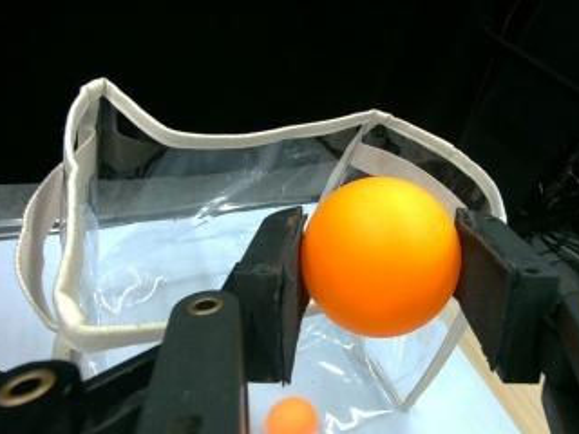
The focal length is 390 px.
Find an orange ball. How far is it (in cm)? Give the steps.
Pixel: (292, 416)
Edges: (268, 415), (317, 415)
Apparent span = 317 - 268 = 49 px
Actual span ≈ 3.7 cm
Distance from the camera = focal length · actual span / apparent span = 390 · 3.7 / 49 = 29.4 cm
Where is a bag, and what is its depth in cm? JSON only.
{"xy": [134, 261], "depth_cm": 39.3}
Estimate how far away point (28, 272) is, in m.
0.176
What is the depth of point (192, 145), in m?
0.236
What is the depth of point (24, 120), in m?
0.925
